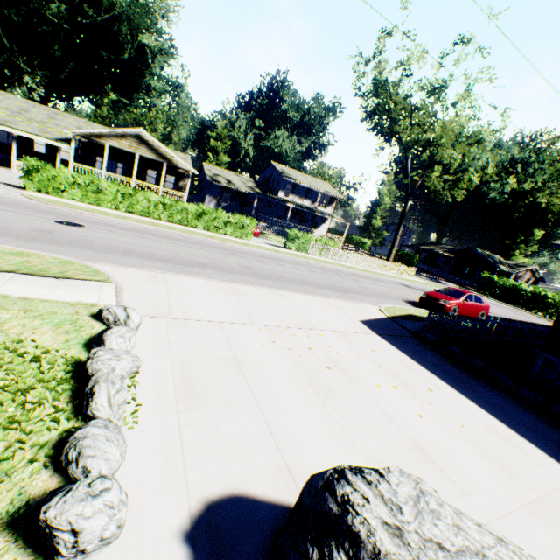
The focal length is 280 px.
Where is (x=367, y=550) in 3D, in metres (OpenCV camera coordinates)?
(0.60, 1.85, 1.92)

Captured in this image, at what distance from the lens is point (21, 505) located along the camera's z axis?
96.8 inches

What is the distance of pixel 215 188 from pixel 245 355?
117 feet

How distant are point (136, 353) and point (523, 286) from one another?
46189 millimetres

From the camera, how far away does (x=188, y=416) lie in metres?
3.91

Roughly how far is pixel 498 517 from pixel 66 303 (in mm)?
8029

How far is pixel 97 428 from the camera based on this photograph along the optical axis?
2.99 m

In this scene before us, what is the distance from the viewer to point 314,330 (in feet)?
27.6

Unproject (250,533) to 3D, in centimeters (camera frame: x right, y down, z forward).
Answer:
(-29, 249, 275)

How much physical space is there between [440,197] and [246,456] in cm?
3517

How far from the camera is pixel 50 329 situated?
16.1 ft

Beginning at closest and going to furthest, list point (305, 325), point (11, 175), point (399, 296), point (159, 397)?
point (159, 397) → point (305, 325) → point (399, 296) → point (11, 175)

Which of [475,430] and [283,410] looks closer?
[283,410]

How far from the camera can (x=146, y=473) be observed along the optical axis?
3012mm

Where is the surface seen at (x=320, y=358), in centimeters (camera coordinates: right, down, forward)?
(98, 190, 678)

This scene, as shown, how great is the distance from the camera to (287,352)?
6.59m

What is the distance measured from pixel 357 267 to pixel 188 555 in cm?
2679

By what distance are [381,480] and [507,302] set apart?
48277mm

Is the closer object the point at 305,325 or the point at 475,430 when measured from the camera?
the point at 475,430

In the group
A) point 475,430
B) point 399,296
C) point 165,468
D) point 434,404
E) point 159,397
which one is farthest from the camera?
point 399,296

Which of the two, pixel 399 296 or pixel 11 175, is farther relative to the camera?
pixel 11 175

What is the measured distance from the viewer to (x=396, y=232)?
105 ft

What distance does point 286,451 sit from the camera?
12.5ft
